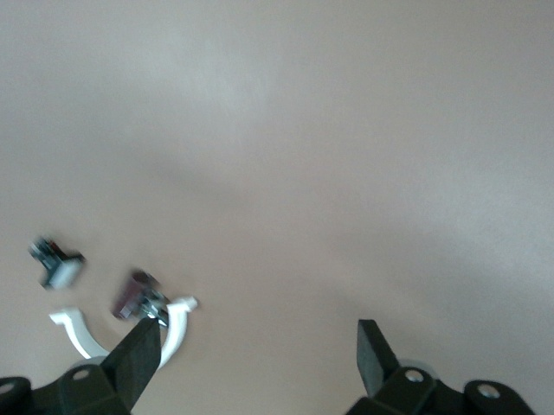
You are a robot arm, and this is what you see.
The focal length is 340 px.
camera to pixel (524,206) distance pls

36.7 cm

For this image, determine the depth of pixel (95,211).

44.2 cm

Q: distance between pixel (223,151) and pixel (181,54)?

12.6 cm

What's the depth to pixel (181,54)?

39.8 cm

How far is pixel (224,310) from where the picture was taken?

43.3 cm

what is distance of pixel (223,151) to the camera

40.6 cm

